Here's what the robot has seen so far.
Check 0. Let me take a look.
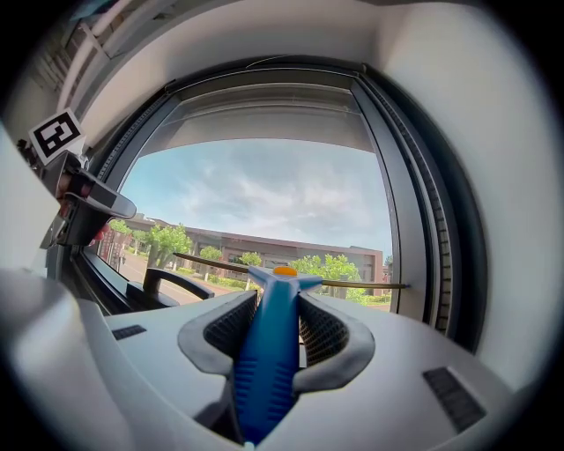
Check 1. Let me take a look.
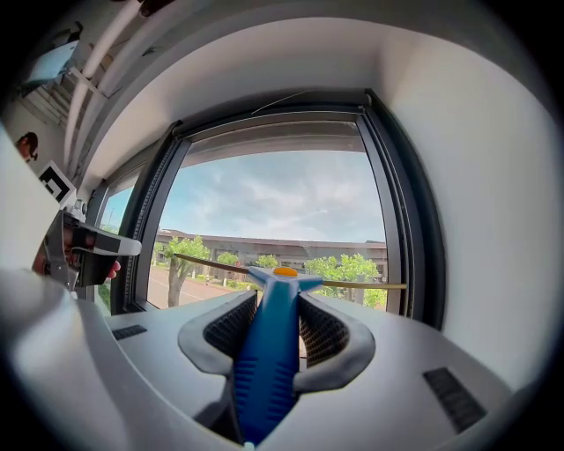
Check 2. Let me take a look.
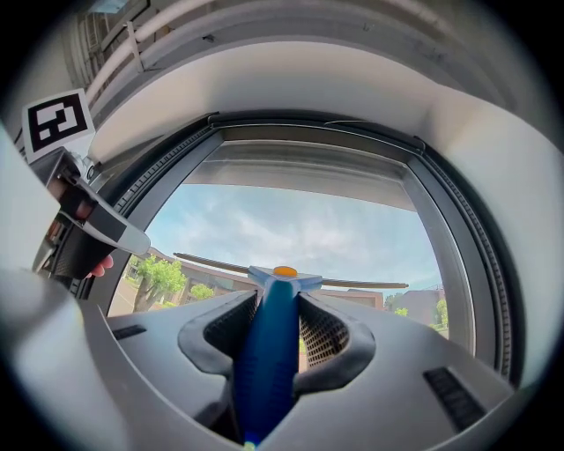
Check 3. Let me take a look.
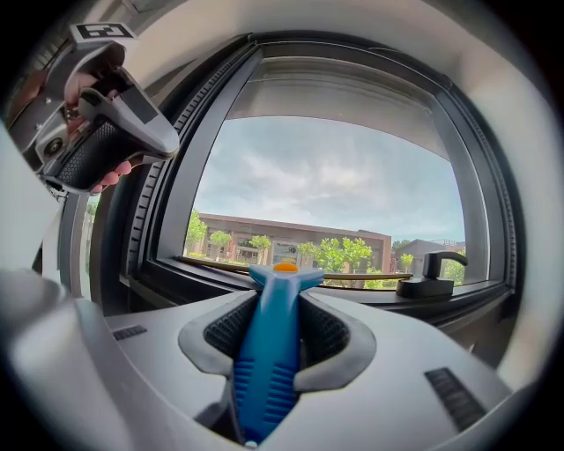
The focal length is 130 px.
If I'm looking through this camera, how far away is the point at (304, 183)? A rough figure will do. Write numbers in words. thirty-five centimetres
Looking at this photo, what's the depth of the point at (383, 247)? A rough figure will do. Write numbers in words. thirty-one centimetres
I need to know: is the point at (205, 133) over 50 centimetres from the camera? no
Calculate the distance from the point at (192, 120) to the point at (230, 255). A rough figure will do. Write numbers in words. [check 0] sixty-nine centimetres
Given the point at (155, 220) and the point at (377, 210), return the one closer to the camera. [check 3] the point at (155, 220)
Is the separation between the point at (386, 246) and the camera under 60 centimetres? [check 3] yes
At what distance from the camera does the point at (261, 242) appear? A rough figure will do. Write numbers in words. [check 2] thirty-six centimetres
